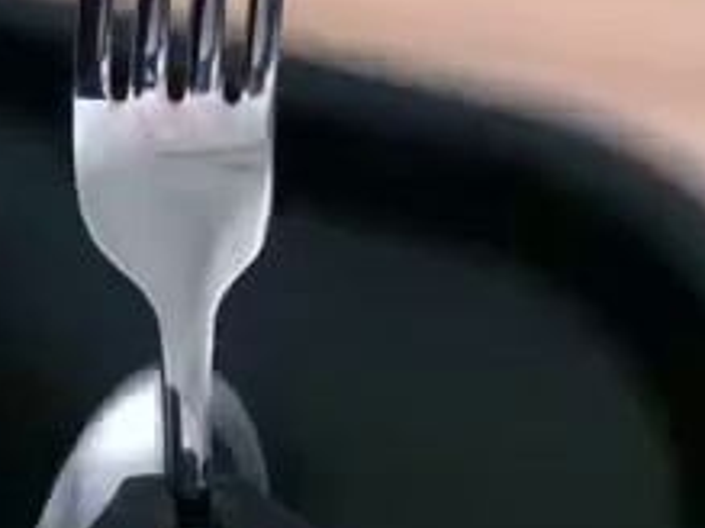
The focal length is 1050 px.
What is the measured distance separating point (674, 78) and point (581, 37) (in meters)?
0.02

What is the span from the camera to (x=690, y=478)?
6.63 inches

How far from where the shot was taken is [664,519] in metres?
0.17

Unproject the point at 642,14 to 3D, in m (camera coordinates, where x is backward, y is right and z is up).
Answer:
(-0.210, 0.050, 0.044)

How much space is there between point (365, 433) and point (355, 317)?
0.02 m

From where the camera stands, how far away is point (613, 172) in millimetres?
172

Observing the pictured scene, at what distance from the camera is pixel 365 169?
18.8cm

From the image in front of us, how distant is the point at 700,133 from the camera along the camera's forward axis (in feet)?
0.65

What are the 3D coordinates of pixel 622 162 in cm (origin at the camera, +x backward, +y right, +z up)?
(-17.2, 3.9, 1.5)

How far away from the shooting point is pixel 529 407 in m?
0.18

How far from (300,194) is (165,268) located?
7.7 cm

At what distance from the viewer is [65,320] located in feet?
0.64

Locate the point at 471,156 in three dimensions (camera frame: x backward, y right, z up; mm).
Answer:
(-179, 18, 17)

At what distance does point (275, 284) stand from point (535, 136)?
0.165 ft

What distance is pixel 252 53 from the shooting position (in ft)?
0.42

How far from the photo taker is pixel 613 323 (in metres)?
0.18
